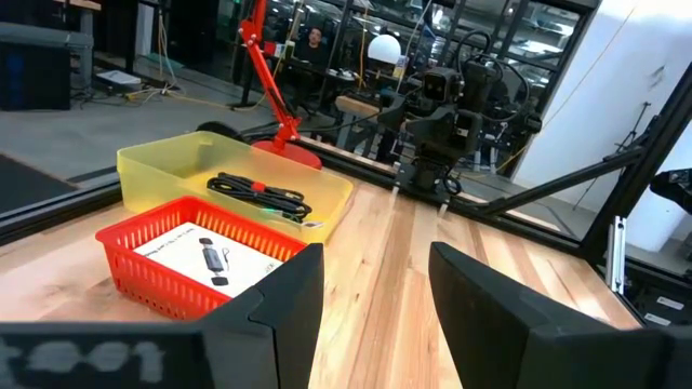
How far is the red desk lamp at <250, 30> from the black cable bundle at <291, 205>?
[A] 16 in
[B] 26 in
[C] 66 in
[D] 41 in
A
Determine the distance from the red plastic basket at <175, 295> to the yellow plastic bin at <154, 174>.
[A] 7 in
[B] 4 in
A
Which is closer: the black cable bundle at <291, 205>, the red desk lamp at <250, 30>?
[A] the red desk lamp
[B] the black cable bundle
B
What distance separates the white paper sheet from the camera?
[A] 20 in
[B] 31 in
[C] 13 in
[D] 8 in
C
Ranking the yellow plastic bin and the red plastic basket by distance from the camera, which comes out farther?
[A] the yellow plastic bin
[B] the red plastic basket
A
